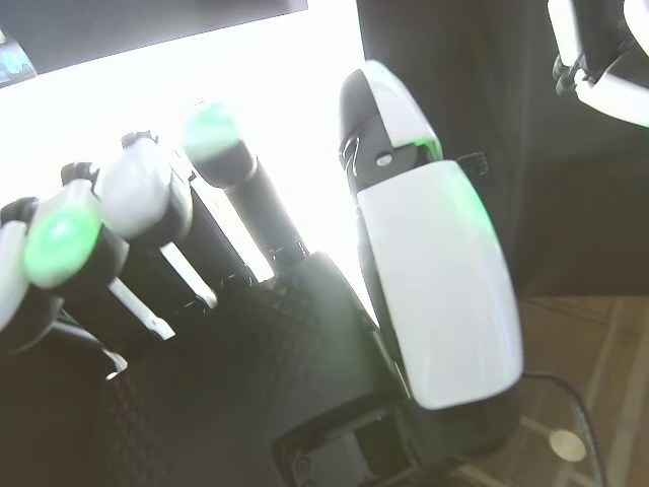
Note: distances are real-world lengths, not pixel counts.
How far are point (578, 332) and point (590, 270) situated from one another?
1723 millimetres

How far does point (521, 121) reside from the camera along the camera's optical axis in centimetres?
78.0

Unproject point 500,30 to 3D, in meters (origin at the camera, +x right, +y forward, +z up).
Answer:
(0.354, 0.707, 0.525)

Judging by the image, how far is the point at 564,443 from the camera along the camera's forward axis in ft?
5.81

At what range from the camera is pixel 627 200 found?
0.84 metres

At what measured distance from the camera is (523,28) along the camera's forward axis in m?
0.70

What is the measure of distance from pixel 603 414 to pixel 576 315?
2.604ft

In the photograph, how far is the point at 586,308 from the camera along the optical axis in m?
2.48

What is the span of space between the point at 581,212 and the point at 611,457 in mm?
1620

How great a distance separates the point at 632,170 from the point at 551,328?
74.73 inches

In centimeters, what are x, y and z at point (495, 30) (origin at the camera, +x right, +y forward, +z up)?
(34.3, 70.8, 52.6)

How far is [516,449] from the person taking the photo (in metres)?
1.82

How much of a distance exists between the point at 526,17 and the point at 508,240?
0.52 meters

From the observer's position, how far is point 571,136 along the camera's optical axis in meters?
0.78

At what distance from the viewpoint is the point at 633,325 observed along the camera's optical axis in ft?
7.53

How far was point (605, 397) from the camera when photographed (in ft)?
6.42

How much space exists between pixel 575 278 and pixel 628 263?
0.14m

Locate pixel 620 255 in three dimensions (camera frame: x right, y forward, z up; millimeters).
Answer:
(804, 927, 51)
